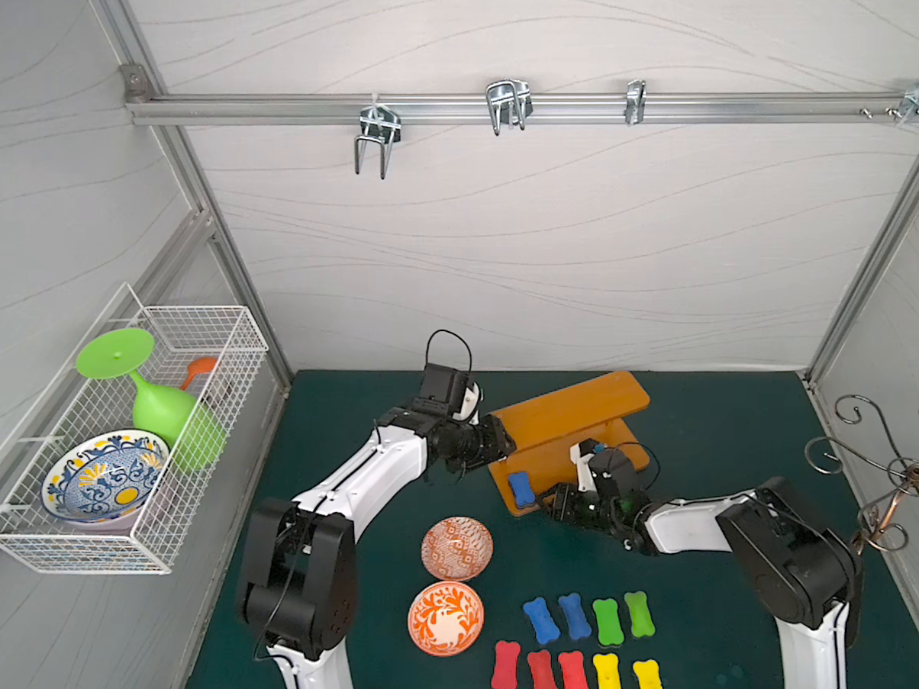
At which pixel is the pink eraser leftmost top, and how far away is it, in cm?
(505, 677), 82.2 cm
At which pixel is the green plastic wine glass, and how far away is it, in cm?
(174, 421), 64.2 cm
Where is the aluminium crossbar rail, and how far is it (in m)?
(497, 105), 0.780 m
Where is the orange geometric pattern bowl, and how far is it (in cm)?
(455, 548), 95.9 cm
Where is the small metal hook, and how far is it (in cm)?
(633, 110), 79.2 cm
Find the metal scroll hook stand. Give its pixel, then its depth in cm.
(826, 455), 69.0 cm
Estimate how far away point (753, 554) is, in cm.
55.5
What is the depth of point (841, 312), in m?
1.132
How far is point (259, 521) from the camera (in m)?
0.503
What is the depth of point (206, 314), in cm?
77.6
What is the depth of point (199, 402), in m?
0.656
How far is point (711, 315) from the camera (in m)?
1.176
